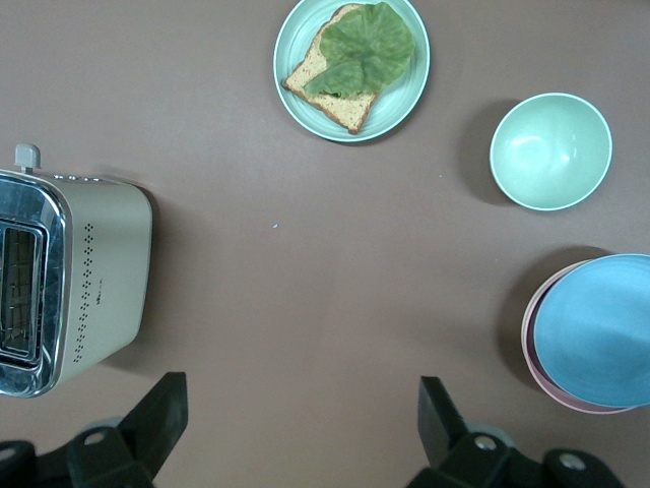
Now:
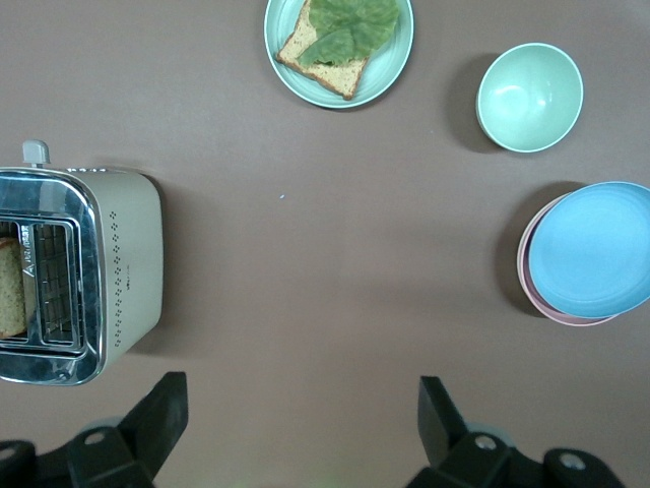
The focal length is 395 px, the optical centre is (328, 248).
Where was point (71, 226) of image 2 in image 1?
[41, 234]
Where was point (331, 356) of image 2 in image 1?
[308, 401]
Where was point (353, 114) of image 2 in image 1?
[358, 149]
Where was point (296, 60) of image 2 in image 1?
[302, 88]
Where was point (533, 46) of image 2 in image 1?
[560, 96]
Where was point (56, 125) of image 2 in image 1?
[65, 130]
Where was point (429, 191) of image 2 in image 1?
[431, 239]
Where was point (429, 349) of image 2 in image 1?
[414, 409]
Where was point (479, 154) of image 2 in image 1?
[491, 205]
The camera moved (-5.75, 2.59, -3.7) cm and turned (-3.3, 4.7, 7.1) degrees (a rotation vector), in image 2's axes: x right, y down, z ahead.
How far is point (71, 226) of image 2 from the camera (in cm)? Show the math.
In image 1: (41, 234)
Lens distortion: small
With the camera's turn undone = (41, 234) rotated by (3.3, -4.7, -7.1) degrees = (-13, 250)
Shift in x = -13 - 71 = -84 px
Pixels from centre = -13 - 328 = -341 px
Depth = (focal length * move right - pixels from centre * move ahead) / shift = (395 * (-5.75) - (-341) * (-3.7)) / (-84) = (-2271.25 - 1261.7) / (-84) = -3532.95 / (-84) = 42.1 cm
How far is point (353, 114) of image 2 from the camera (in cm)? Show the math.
In image 1: (358, 149)
Lens distortion: small
With the camera's turn undone = (358, 149) rotated by (3.3, -4.7, -7.1) degrees = (312, 124)
Shift in x = 312 - 353 = -41 px
Pixels from centre = 312 - 328 = -16 px
Depth = (focal length * move right - pixels from centre * move ahead) / shift = (395 * (-5.75) - (-16) * (-3.7)) / (-41) = (-2271.25 - 59.2) / (-41) = -2330.45 / (-41) = 56.8 cm
